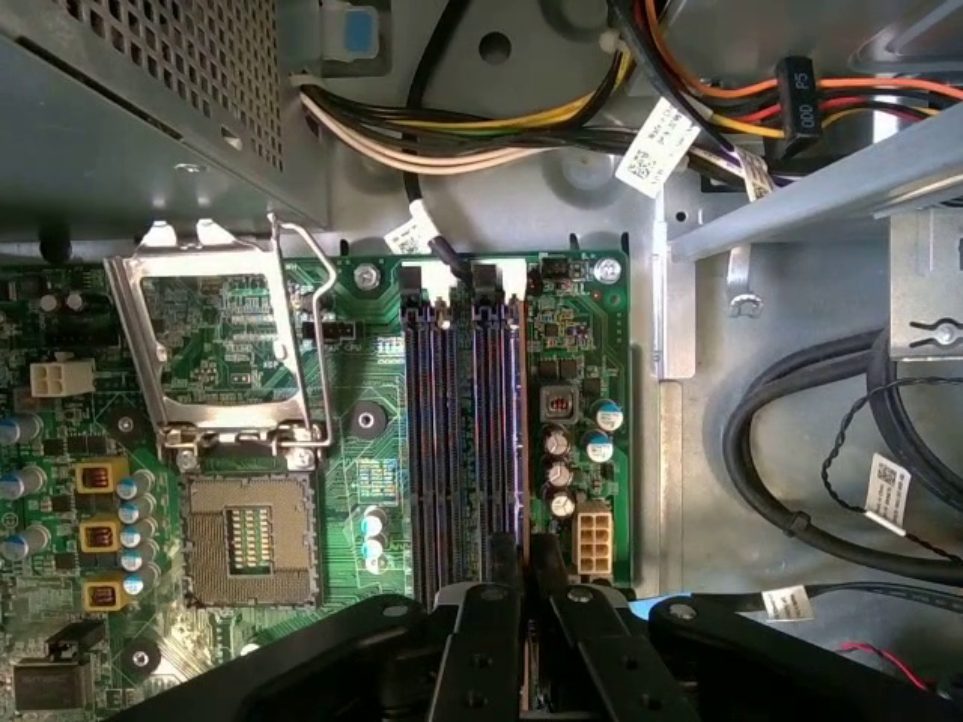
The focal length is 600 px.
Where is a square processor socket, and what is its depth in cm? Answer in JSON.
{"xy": [249, 525], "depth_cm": 18.3}
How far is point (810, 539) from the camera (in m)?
0.18
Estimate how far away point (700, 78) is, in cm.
16.5
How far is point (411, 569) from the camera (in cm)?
18.4
